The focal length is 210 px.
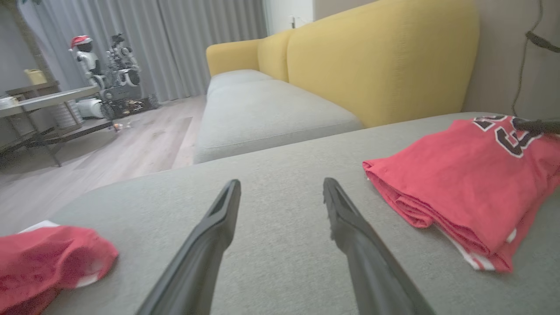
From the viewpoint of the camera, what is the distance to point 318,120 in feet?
2.280

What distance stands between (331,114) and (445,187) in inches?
21.19

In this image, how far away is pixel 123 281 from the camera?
21.4 cm

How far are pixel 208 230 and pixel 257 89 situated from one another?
1205 mm

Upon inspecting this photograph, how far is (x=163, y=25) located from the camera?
2924 millimetres

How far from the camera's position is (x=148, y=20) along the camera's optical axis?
285.6cm

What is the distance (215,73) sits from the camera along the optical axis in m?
2.628

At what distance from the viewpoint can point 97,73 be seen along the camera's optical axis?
2726 mm

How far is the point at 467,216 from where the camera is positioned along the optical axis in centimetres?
19.9

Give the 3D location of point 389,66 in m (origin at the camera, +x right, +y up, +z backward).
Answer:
(0.318, 0.293, -0.612)

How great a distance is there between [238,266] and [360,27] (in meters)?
0.816

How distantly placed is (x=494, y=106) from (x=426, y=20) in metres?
0.346

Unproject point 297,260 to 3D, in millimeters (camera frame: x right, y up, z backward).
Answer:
(18, -93, -213)

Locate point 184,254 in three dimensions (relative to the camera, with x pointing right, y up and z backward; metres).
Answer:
(-0.028, -0.026, -0.063)

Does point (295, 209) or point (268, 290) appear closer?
point (268, 290)

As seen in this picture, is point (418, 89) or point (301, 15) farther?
point (301, 15)

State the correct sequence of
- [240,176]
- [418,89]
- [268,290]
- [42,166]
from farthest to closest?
[42,166], [418,89], [240,176], [268,290]

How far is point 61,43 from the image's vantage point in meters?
2.689

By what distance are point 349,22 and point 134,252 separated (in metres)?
0.936

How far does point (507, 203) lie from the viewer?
205mm

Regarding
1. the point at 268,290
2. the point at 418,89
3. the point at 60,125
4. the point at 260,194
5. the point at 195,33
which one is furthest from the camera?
the point at 195,33

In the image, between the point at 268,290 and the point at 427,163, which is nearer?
the point at 268,290

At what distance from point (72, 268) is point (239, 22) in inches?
146.92
